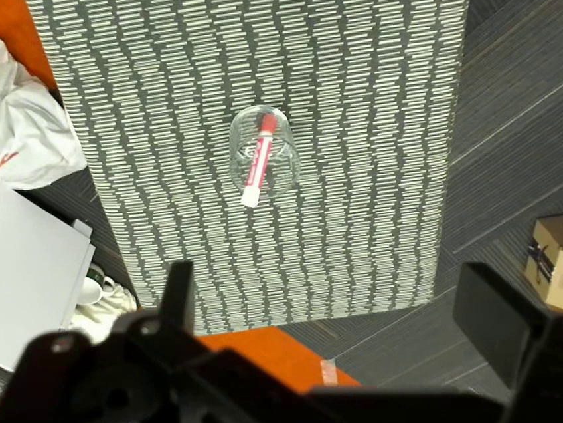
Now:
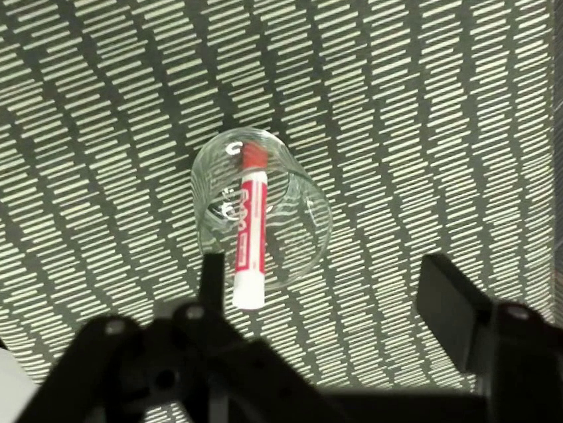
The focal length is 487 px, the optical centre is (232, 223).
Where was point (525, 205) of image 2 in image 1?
[426, 181]
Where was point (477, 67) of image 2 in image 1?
[407, 95]
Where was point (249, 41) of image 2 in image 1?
[277, 59]
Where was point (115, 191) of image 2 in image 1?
[185, 127]
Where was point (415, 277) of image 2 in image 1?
[352, 212]
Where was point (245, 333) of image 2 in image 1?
[243, 225]
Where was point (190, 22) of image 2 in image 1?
[247, 43]
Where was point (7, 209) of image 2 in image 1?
[124, 125]
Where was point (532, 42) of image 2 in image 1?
[442, 86]
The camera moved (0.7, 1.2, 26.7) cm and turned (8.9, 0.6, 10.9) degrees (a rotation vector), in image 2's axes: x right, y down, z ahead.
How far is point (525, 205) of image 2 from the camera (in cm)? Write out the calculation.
Same point in image 1: (426, 181)
Lens distortion: small
Corrected for the turn = (426, 181) rotated by (-8.9, -0.6, -10.9) degrees = (415, 221)
Disparity in x = 415 - 525 = -110 px
Pixels from centre = 415 - 232 = 183 px
Depth = (focal length × move right - pixels from centre × move ahead) / disparity = (487 × 0.7 - 183 × 26.7) / (-110) = (340.9 - 4886.1) / (-110) = -4545.2 / (-110) = 41.3 cm
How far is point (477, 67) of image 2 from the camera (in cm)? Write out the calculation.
Same point in image 1: (407, 95)
Lens distortion: small
Corrected for the turn = (407, 95) rotated by (-8.9, -0.6, -10.9) degrees = (376, 144)
Disparity in x = 376 - 477 = -101 px
Pixels from centre = 376 - 232 = 144 px
Depth = (focal length × move right - pixels from centre × move ahead) / disparity = (487 × 0.7 - 144 × 26.7) / (-101) = (340.9 - 3844.8) / (-101) = -3503.9 / (-101) = 34.7 cm
